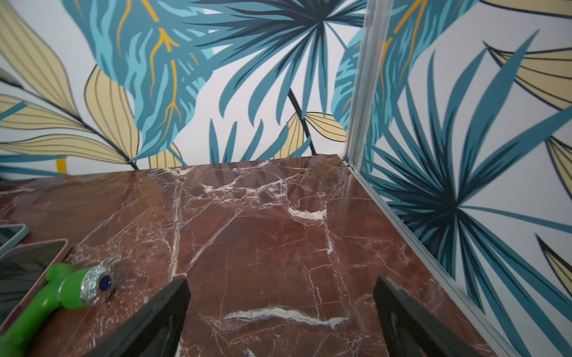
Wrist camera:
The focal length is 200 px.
In the comparison between pixel 58,162 and pixel 427,51, the closer to the camera is pixel 427,51.
Between pixel 280,131 and pixel 204,53, the greater distance from the camera belongs to pixel 280,131.
The distance from pixel 288,146 to pixel 204,53 is 26.1 centimeters.
From where the picture was taken, pixel 165,294 is about 8.2 centimeters away.
